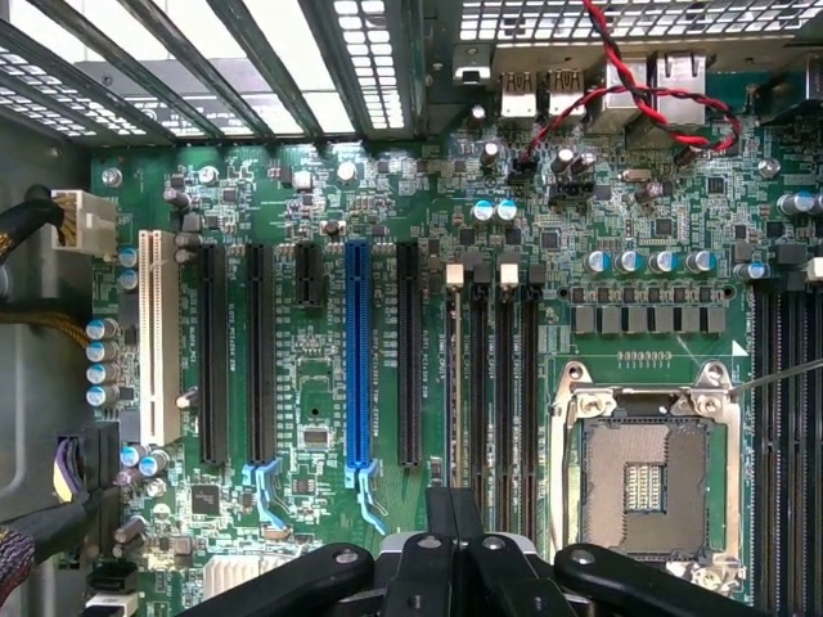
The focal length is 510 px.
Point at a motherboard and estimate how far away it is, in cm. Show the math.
Pixel: (341, 328)
Opposite edges: (90, 376), (756, 360)
Apparent size = sqrt((756 - 90)^2 + (376 - 360)^2) = 666 px
Physical size: about 27.3 cm
Distance = focal length * physical size / apparent size = 510 * 27.3 / 666 = 20.9 cm
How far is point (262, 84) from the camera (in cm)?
16.0
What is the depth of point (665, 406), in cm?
20.5
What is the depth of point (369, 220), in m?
0.210
